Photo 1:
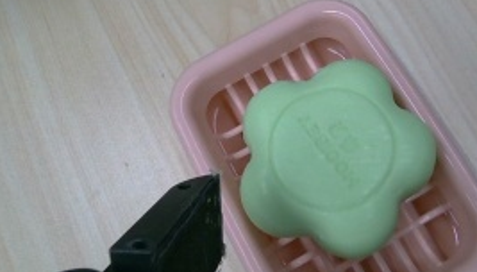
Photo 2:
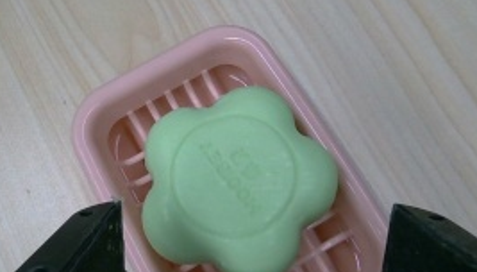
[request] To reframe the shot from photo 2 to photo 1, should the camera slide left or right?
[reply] left
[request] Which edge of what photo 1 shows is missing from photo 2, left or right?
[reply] left
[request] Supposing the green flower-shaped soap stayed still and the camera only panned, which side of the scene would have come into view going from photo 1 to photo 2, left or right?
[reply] right
